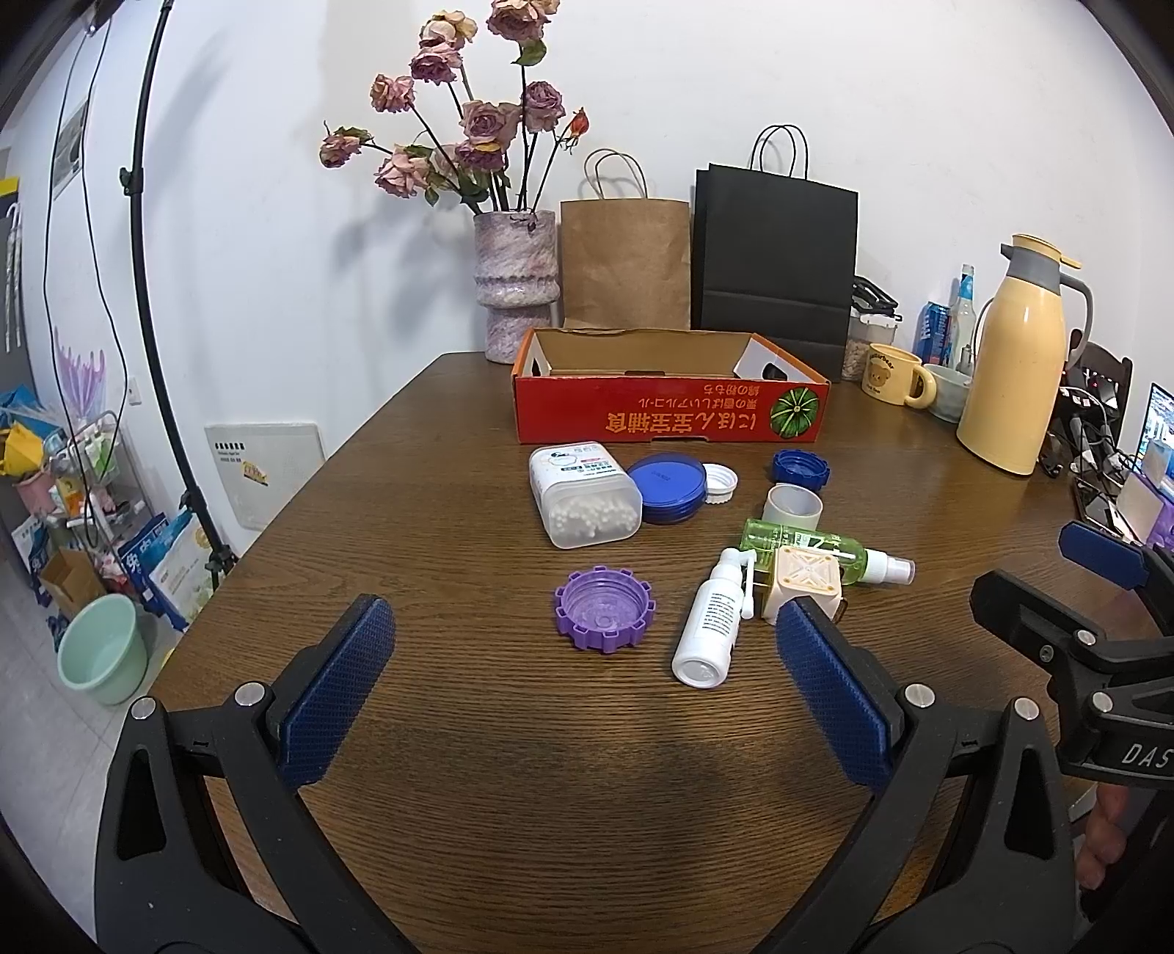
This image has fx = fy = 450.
Prompt: Suppose a radar at the camera lens pinged once. Would the echo off the small white cap seen at x=719, y=485 arrive after the echo off the purple toothed cap seen at x=604, y=607?
Response: yes

Prompt: Suppose you list the objects from nearest to farthest relative to the camera. Is the small white cap seen at x=719, y=485 listed later than the purple toothed cap seen at x=604, y=607?
Response: yes

